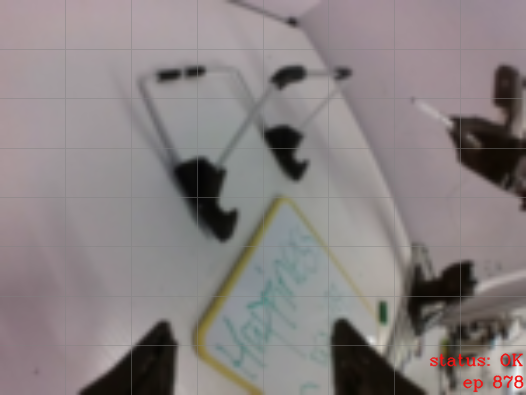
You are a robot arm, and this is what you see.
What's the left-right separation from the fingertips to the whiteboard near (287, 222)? 35 mm right.
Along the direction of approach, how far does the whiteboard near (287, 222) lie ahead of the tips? Roughly 216 mm.
